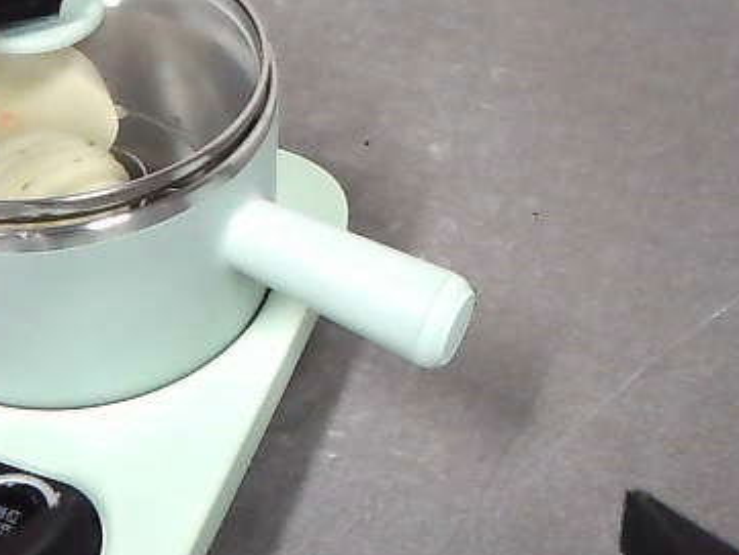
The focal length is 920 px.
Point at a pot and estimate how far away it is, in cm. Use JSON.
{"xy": [33, 285], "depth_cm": 27.8}
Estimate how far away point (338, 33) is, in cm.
59.4
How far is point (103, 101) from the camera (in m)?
0.342
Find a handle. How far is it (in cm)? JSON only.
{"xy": [379, 291], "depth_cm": 28.5}
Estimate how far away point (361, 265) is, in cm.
29.0
